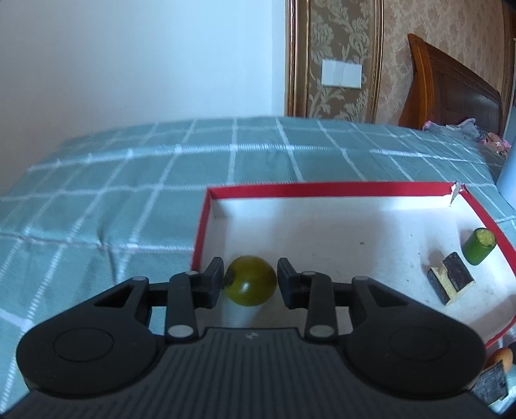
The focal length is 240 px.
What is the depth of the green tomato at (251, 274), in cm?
14.6
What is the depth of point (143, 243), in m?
0.21
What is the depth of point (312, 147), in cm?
38.2
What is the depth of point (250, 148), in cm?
37.8
